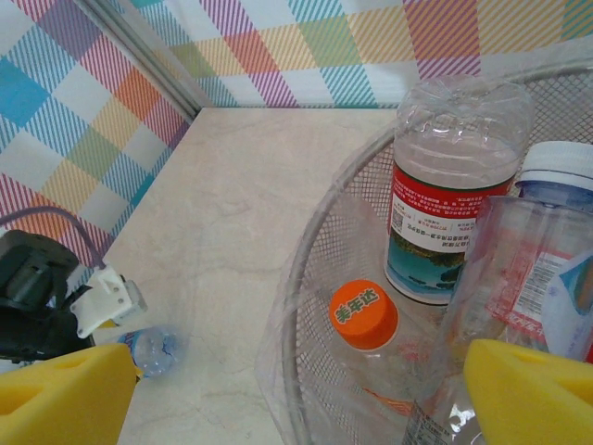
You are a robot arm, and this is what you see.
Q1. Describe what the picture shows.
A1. A mesh basket with a clear liner holds several plastic bottles on a pale surface, with colourful checked panels behind and yellow gripper fingers at the lower edges.

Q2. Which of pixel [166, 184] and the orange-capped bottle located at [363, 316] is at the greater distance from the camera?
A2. pixel [166, 184]

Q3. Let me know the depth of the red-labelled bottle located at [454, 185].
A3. around 0.174 m

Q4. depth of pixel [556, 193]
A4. around 0.149 m

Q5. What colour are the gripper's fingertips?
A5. The gripper's fingertips are yellow.

